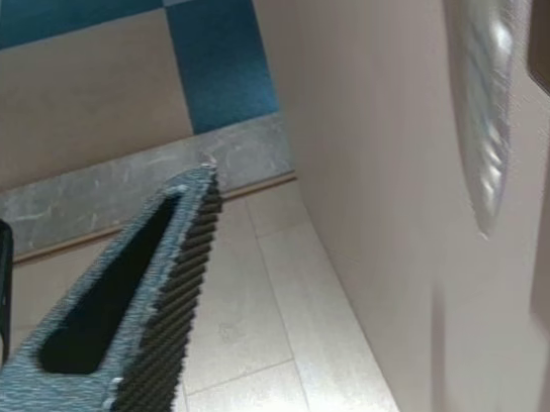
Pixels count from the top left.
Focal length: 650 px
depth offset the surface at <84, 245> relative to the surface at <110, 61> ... -0.57m
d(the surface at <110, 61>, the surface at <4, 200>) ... 0.60m
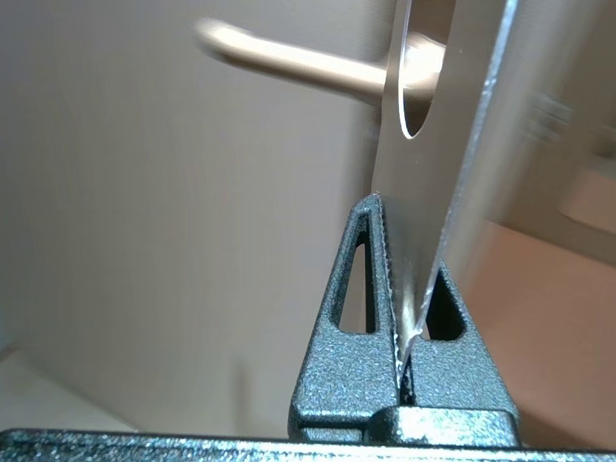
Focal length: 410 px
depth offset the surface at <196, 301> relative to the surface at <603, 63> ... -0.11m
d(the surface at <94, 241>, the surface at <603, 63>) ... 0.87m
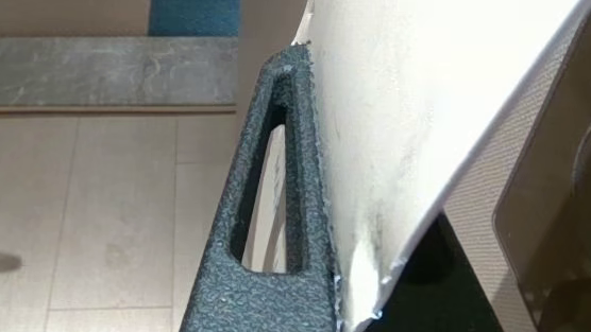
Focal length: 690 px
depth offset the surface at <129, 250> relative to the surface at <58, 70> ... -0.30m
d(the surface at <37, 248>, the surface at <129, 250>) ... 0.16m
